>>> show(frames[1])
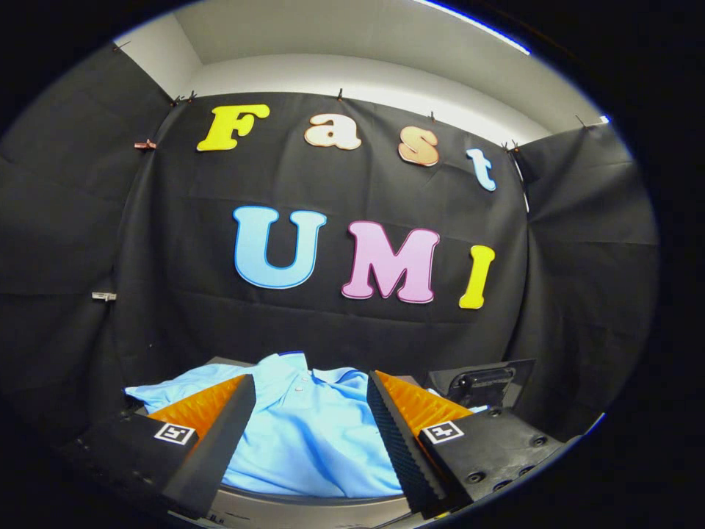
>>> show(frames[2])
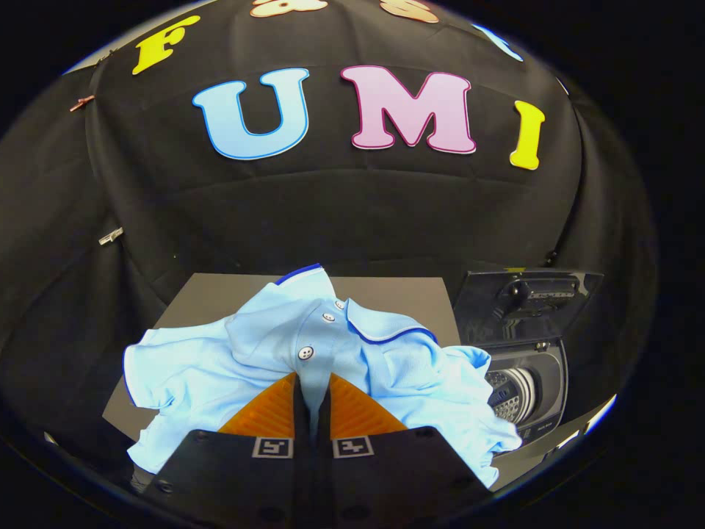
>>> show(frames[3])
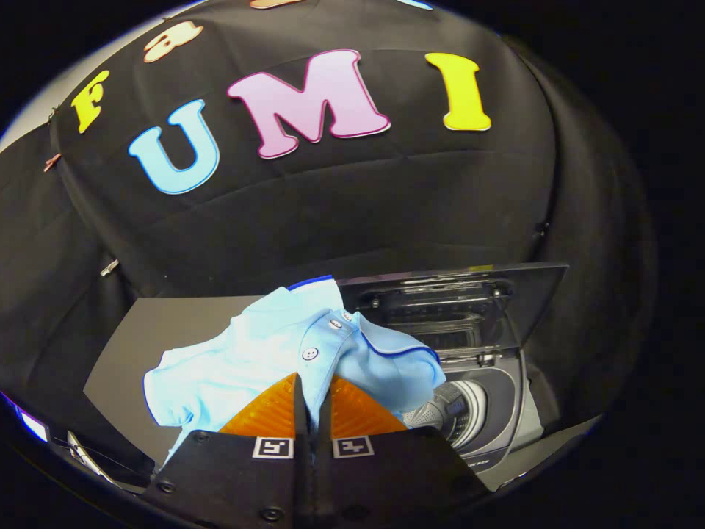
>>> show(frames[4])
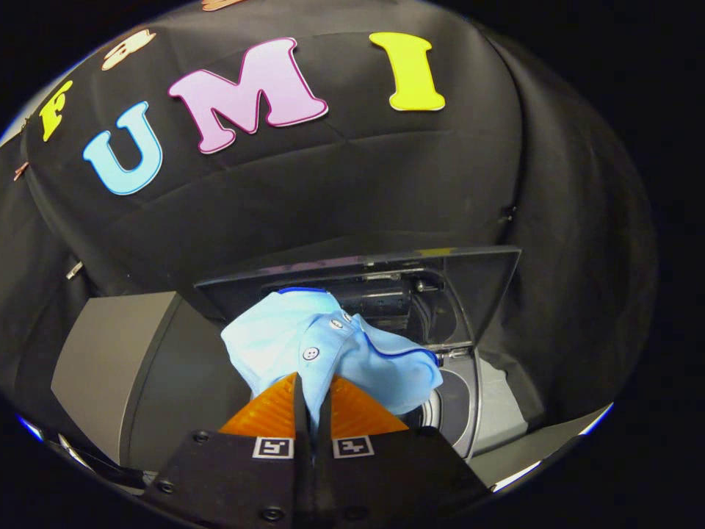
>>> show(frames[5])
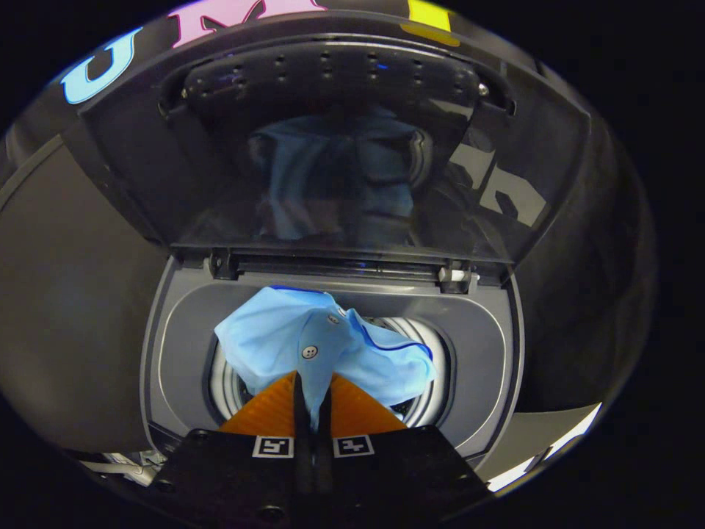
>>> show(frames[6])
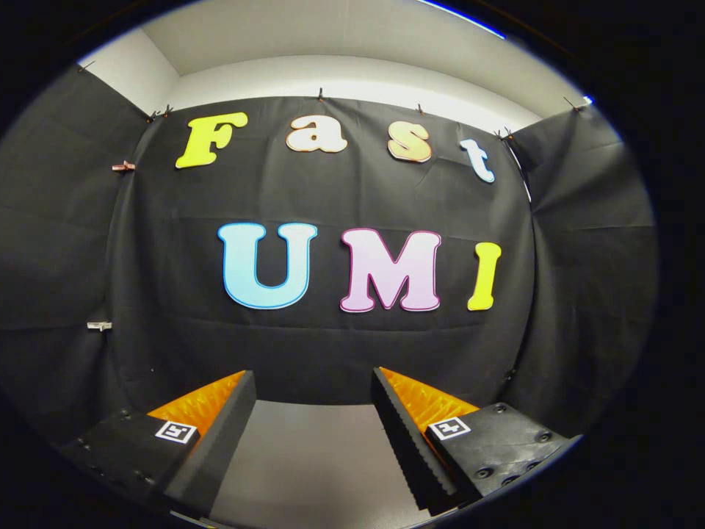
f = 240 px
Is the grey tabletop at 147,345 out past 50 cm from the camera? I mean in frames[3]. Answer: no
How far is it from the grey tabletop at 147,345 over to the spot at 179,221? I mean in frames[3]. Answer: roughly 60.5 cm
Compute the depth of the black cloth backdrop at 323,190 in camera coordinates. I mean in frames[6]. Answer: Somewhere near 79.1 cm.
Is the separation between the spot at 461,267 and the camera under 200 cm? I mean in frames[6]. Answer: yes
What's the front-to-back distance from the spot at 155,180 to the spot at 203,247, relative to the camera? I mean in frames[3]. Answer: Something like 23.9 cm.
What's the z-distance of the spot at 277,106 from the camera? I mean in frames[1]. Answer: The depth is 80.1 cm.
